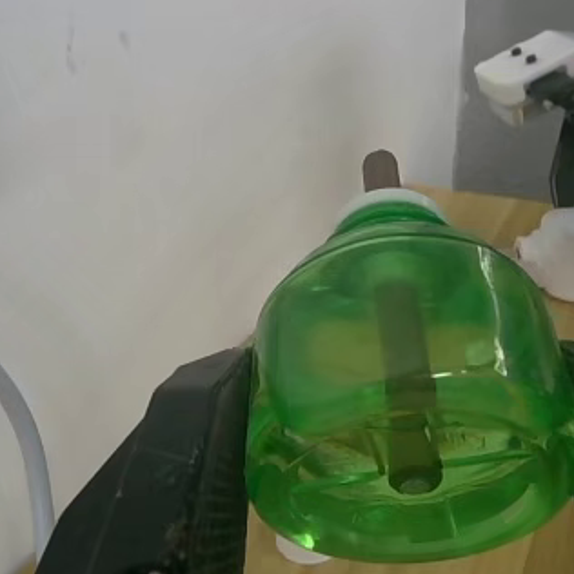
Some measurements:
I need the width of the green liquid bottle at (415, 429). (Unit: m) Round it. 0.04 metres
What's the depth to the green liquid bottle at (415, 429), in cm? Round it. 8 centimetres
